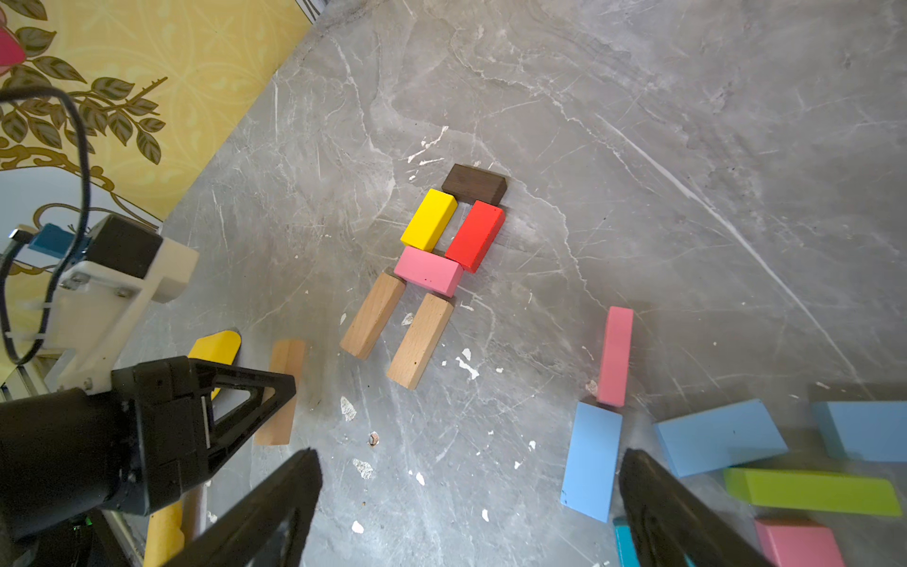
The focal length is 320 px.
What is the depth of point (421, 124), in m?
0.384
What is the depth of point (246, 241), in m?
0.396
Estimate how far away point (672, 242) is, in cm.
25.4
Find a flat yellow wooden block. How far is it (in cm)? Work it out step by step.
Location: (429, 219)
Edges: (414, 247), (446, 193)
Apparent size = √((446 − 414)² + (247 − 193)²) = 63 px
Actual size ≈ 6.0 cm
Depth = focal length × actual size / apparent size = 320 × 6.0 / 63 = 30.5 cm
